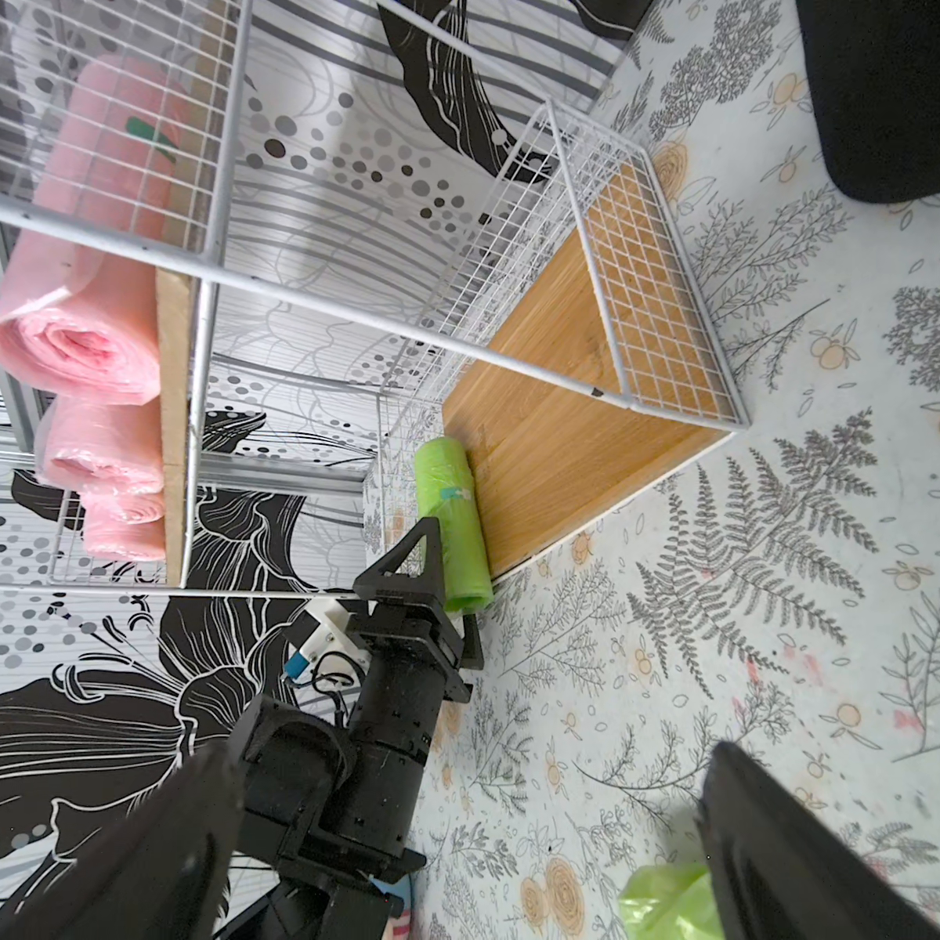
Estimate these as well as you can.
[request] Would a depth camera at this viewpoint give the pale pink roll at x=97, y=445 a greater depth reading than the green roll at x=442, y=471?
[reply] no
[request] With the camera looking straight north, which compass direction, east or west, leads from the green roll at x=442, y=471 toward the pale pink roll at x=97, y=445?
[reply] west
[request] If the image is split into two equal columns numbered 0 and 1 from the left, which holds the pale pink roll at x=97, y=445, column 0 or column 1?
[reply] column 0
